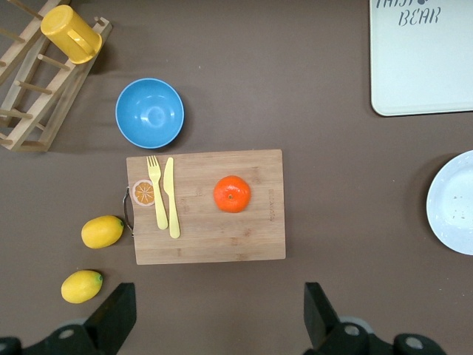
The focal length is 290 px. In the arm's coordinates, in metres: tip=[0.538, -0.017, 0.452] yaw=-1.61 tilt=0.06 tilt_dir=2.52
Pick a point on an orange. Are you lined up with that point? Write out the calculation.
Orange: at (232, 191)
Going straight down, the gripper lands at: (240, 183)
Error right in the picture ≈ -0.015 m
Error up in the picture ≈ -0.014 m
Picture right, in the arm's axes = (cos(yaw), sin(yaw)) = (cos(-1.61), sin(-1.61)) = (-0.039, -0.999)
Picture up, in the arm's axes = (-sin(yaw), cos(yaw)) = (0.999, -0.039)
Move = error right × picture right + error up × picture up = -0.015 × (-0.039, -0.999) + (-0.014) × (0.999, -0.039) = (-0.013, 0.016) m
New position = tip + move = (0.538, -0.017) + (-0.013, 0.016) = (0.525, -0.001) m
Length of the move = √((-0.013)² + 0.016²) = 0.021 m
Lined up (within 0.02 m)? 0.021 ≥ 0.02, so no
